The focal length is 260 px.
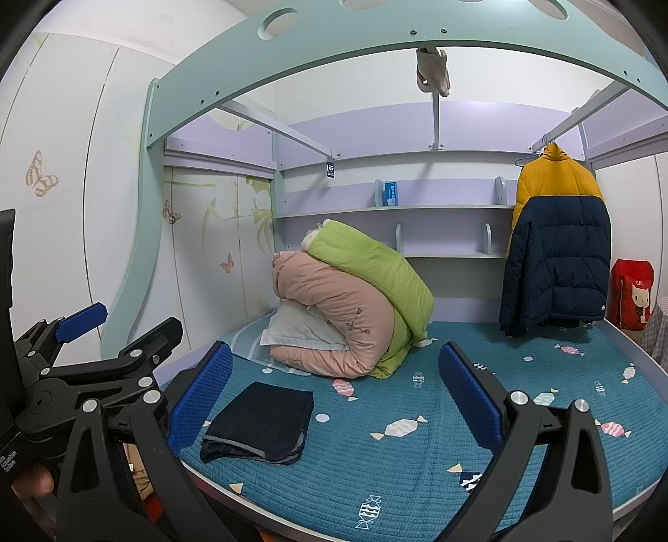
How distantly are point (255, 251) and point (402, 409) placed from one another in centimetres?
109.6

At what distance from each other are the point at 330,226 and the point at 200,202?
59.6 cm

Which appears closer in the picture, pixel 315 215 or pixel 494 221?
pixel 494 221

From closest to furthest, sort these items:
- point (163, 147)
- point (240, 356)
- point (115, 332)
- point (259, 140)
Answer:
point (115, 332)
point (163, 147)
point (240, 356)
point (259, 140)

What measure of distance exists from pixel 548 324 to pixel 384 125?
1320 millimetres

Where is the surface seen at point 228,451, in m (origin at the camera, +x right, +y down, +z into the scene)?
(-0.269, 0.461, 0.502)

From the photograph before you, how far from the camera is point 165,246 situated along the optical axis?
33.68 inches

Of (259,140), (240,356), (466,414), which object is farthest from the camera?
(259,140)

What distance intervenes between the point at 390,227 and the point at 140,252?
1152 millimetres

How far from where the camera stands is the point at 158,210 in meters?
0.775

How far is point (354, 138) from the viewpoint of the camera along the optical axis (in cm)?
130.5

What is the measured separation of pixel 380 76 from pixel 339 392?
5.313ft

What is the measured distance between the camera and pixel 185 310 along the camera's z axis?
37.52 inches

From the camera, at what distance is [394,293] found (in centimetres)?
93.9

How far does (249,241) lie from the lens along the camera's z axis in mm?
1346

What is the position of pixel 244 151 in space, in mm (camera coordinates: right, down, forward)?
(-475, -640, 1201)

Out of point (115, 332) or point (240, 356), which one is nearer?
point (115, 332)

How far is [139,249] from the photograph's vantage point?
0.714 meters

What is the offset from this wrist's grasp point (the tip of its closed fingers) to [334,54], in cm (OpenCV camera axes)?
(0.1, -48.0, 25.6)

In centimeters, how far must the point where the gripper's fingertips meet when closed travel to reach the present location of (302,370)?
90.7

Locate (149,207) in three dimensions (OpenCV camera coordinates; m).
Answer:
(-0.666, -0.234, 0.735)

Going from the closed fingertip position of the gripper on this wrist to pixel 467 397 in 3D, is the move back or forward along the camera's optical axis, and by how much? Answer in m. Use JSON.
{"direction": "back", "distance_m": 0.043}

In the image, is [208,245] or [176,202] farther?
[208,245]

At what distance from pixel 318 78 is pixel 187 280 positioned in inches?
55.91

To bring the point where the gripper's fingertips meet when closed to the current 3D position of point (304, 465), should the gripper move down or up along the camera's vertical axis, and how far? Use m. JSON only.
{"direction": "down", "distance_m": 0.440}

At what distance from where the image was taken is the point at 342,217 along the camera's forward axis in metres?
1.393

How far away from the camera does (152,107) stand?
63.2 centimetres
